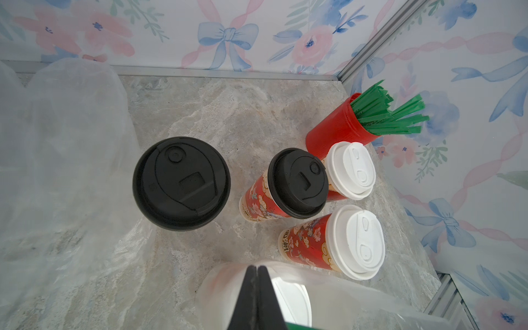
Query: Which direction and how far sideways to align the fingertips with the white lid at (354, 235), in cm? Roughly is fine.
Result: 12 cm right
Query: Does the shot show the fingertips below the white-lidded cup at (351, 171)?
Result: yes
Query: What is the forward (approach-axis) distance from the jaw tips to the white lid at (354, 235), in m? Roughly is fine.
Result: approximately 0.11 m
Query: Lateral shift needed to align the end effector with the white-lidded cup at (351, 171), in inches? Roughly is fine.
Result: 5 in right
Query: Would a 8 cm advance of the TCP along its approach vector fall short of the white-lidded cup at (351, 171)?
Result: yes
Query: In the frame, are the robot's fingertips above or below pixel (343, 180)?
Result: below
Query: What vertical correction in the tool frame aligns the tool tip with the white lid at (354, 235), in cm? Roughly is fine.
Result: 9 cm down
